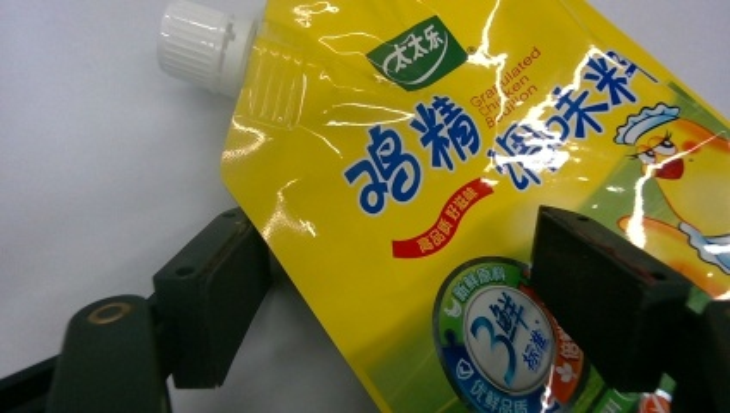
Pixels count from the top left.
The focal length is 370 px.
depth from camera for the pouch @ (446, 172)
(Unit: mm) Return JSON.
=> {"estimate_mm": 110}
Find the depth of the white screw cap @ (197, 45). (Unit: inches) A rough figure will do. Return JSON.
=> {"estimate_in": 4}
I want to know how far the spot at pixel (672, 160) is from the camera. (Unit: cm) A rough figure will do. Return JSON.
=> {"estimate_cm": 11}
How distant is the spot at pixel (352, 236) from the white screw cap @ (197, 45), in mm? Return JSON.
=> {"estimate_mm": 62}
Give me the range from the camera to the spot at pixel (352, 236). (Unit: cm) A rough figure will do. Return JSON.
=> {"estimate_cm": 10}
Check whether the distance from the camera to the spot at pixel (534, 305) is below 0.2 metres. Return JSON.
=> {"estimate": true}
